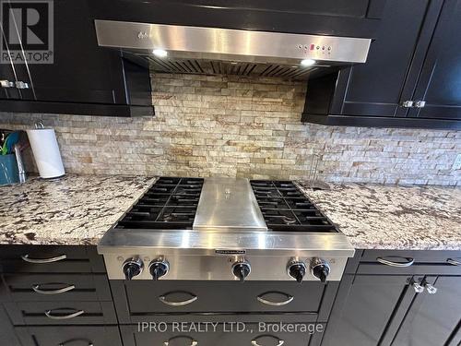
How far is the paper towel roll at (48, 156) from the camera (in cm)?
119.8
